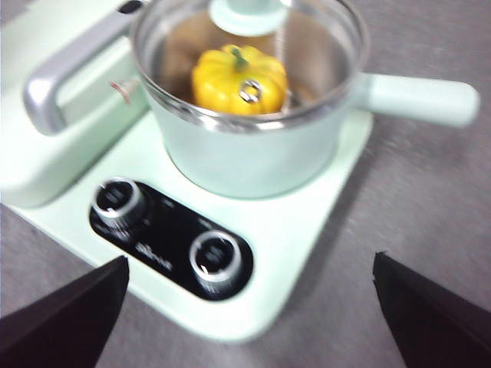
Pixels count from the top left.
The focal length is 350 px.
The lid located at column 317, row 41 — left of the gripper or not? No
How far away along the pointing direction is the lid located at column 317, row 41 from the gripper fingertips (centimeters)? About 18.3 cm
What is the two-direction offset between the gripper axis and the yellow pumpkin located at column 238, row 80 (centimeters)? Left by 1.1 cm / up by 5.0 cm
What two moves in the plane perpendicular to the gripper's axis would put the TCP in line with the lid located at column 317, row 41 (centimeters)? Right by 5.0 cm / up by 7.7 cm
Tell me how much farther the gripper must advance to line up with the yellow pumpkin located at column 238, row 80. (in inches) About 6.8 in
